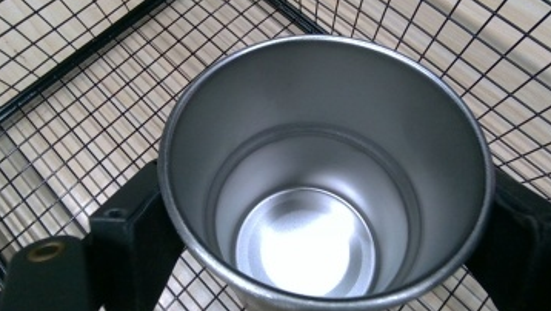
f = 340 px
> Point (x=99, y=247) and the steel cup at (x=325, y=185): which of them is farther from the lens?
the steel cup at (x=325, y=185)
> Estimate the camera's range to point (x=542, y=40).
about 198mm
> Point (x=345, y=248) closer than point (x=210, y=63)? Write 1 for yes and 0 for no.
1
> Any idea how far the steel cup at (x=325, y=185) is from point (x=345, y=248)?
about 25mm
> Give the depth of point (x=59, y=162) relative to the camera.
about 184mm
